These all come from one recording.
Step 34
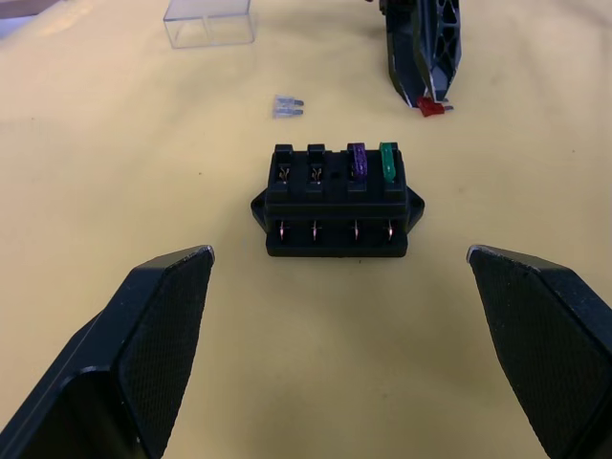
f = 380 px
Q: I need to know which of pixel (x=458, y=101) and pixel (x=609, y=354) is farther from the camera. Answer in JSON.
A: {"result": "pixel (x=458, y=101)"}
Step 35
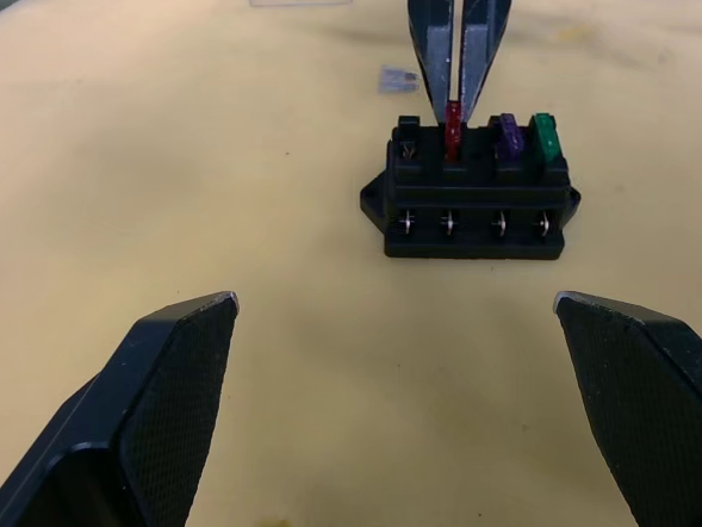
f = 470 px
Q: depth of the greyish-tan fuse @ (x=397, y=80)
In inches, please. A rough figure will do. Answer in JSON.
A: {"result_in": 9}
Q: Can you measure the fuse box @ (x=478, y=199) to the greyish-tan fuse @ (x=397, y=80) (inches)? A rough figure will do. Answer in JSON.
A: {"result_in": 4}
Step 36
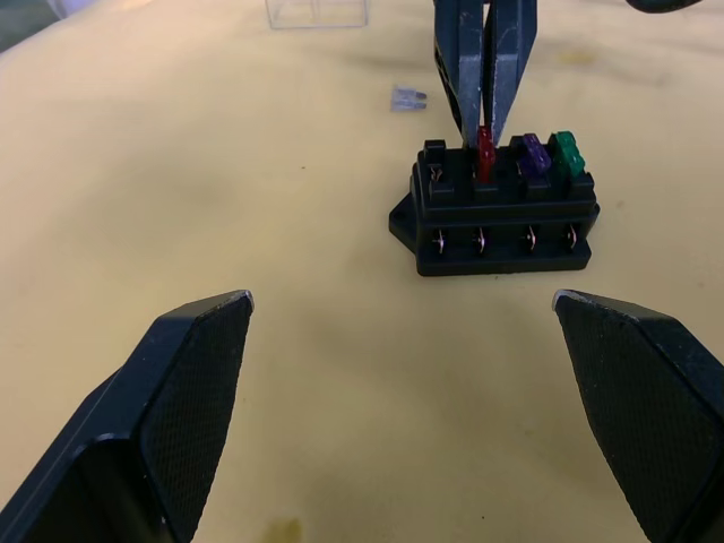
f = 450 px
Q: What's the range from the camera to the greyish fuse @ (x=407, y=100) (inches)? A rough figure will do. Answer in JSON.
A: {"result_in": 9}
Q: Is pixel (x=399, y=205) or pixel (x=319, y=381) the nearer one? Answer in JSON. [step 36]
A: {"result": "pixel (x=319, y=381)"}
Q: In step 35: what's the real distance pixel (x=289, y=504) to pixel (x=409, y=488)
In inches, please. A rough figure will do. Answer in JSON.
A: {"result_in": 1}
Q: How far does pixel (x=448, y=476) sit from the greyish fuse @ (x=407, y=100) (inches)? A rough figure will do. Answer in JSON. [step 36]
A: {"result_in": 7}
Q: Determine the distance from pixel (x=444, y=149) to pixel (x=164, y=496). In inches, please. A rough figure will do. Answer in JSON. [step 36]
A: {"result_in": 5}
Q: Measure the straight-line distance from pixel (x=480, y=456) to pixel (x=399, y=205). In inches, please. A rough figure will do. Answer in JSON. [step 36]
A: {"result_in": 4}
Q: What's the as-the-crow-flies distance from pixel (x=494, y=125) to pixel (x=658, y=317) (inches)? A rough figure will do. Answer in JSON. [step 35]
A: {"result_in": 4}
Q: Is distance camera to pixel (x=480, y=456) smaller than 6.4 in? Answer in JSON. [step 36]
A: {"result": true}
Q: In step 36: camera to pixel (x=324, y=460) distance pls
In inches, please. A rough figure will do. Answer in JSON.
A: {"result_in": 5}
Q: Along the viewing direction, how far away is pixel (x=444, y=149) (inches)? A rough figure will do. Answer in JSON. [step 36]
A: {"result_in": 6}
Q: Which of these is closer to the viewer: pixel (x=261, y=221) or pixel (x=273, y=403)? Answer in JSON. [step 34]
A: {"result": "pixel (x=273, y=403)"}
